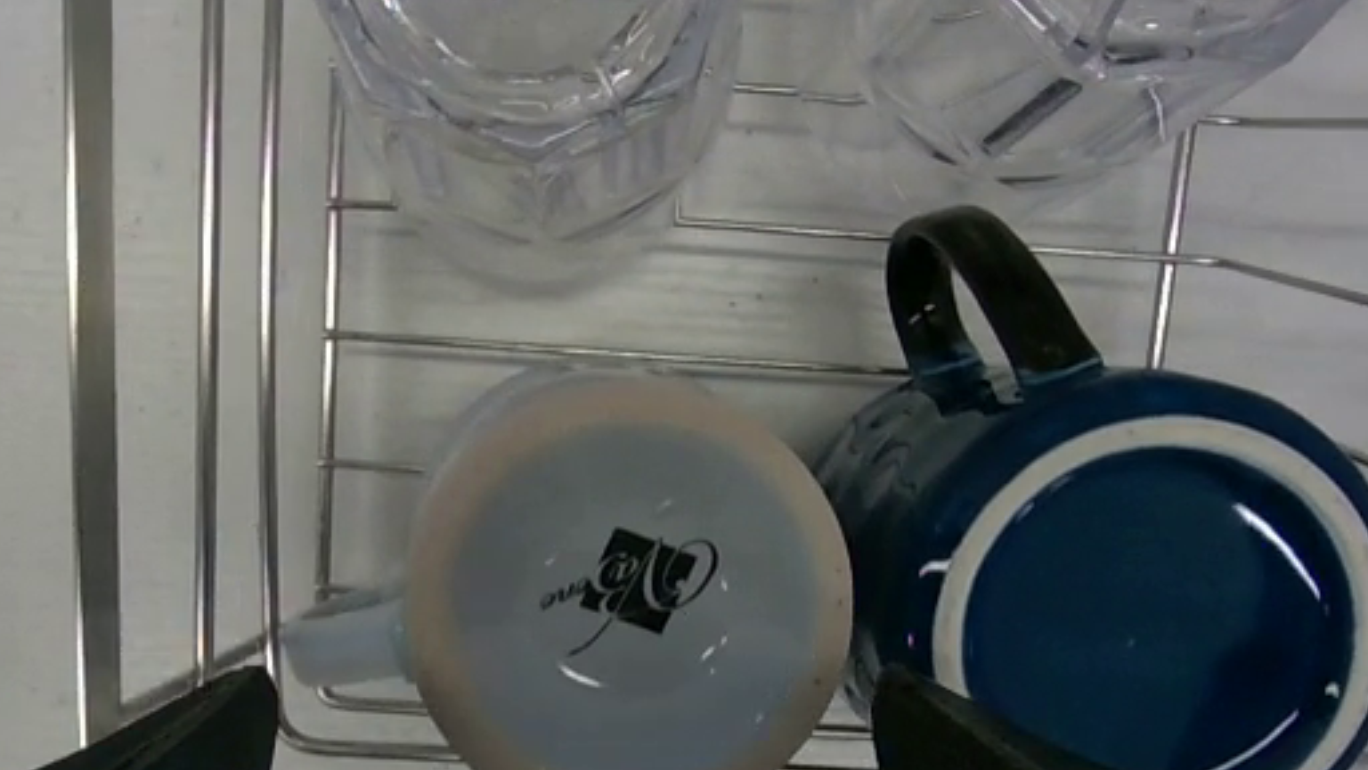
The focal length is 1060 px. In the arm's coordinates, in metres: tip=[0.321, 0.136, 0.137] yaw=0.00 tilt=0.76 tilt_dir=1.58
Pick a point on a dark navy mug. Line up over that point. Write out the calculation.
Dark navy mug: at (1158, 594)
Going straight down, the gripper lands at: (568, 663)
Error right in the picture ≈ 0.093 m
Error up in the picture ≈ 0.008 m
Picture right, in the arm's axes = (cos(yaw), sin(yaw)) = (cos(0.00), sin(0.00)) = (1.000, 0.000)
Picture up, in the arm's axes = (-sin(yaw), cos(yaw)) = (0.000, 1.000)
Move = error right * picture right + error up * picture up = 0.093 * (1.000, 0.000) + 0.008 * (0.000, 1.000) = (0.093, 0.008) m
New position = tip + move = (0.321, 0.136) + (0.093, 0.008) = (0.414, 0.144) m
Length of the move = sqrt(0.093^2 + 0.008^2) = 0.093 m
Lined up before the move (within 0.02 m)? 0.093 >= 0.02, so no
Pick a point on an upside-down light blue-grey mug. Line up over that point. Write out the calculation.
Upside-down light blue-grey mug: at (623, 594)
Going straight down, the gripper lands at: (568, 663)
Error right in the picture ≈ 0.009 m
Error up in the picture ≈ 0.010 m
Picture right, in the arm's axes = (cos(yaw), sin(yaw)) = (cos(0.00), sin(0.00)) = (1.000, 0.000)
Picture up, in the arm's axes = (-sin(yaw), cos(yaw)) = (0.000, 1.000)
Move = error right * picture right + error up * picture up = 0.009 * (1.000, 0.000) + 0.010 * (0.000, 1.000) = (0.009, 0.010) m
New position = tip + move = (0.321, 0.136) + (0.009, 0.010) = (0.330, 0.146) m
Length of the move = sqrt(0.009^2 + 0.010^2) = 0.013 m
Lined up before the move (within 0.02 m)? 0.013 < 0.02, so yes
